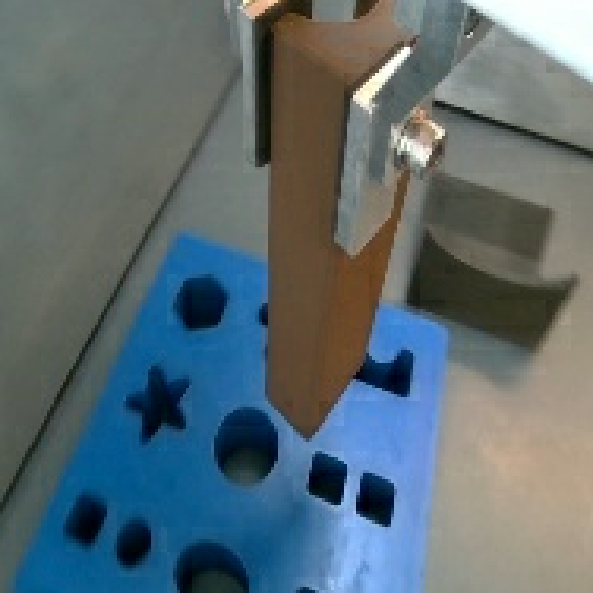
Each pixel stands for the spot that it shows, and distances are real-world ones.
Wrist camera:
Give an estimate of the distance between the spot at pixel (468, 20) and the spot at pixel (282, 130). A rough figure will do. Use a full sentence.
The Euclidean distance from the spot at pixel (468, 20) to the spot at pixel (282, 130) measures 0.06 meters.
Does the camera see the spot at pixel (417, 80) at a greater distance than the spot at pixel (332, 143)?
no
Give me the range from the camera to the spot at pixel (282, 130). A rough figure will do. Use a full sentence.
From the lens, the spot at pixel (282, 130) is about 0.14 meters away.
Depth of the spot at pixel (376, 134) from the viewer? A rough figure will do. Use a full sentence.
Seen from the camera, the spot at pixel (376, 134) lies at a depth of 0.11 meters.
